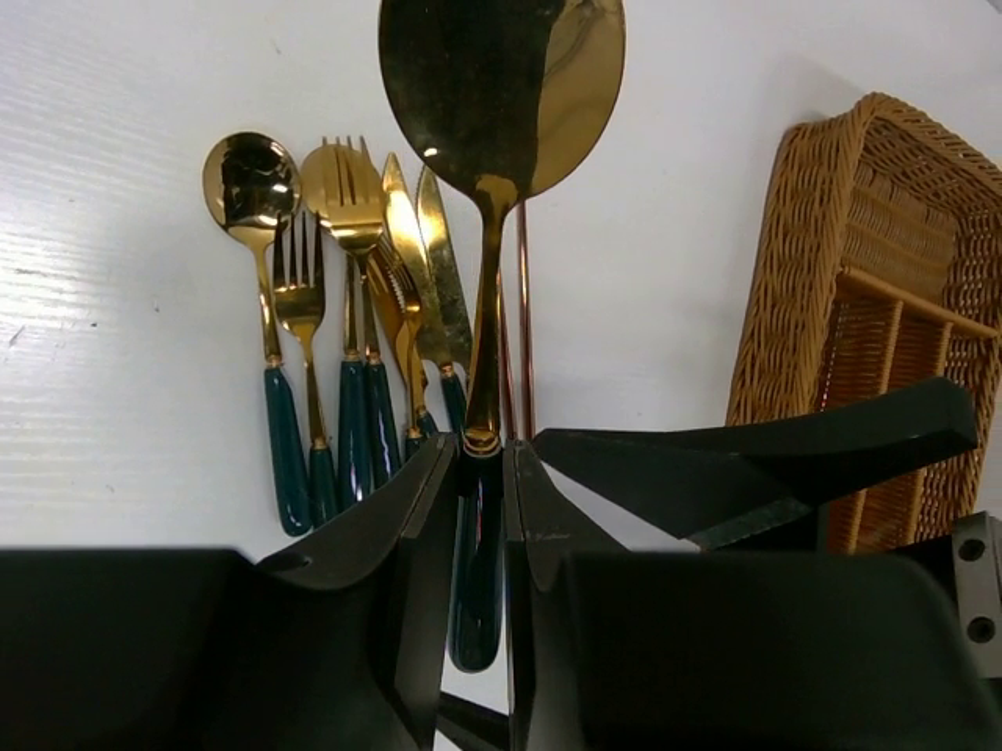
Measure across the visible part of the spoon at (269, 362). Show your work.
True size ≈ 17.9 cm
Edge pixels: (246, 134), (286, 531)
Size in pixels = √((286 - 246)² + (531 - 134)²) = 399 px
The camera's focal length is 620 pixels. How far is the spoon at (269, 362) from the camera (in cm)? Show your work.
Distance from the camera = focal length × true size / size in pixels = 620 × 17.9 / 399 = 27.8 cm
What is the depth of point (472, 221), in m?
0.33
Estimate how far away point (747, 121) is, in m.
0.43
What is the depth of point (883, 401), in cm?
16.8
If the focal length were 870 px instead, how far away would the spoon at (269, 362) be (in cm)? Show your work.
Distance from the camera = focal length × true size / size in pixels = 870 × 17.9 / 399 = 39.0 cm
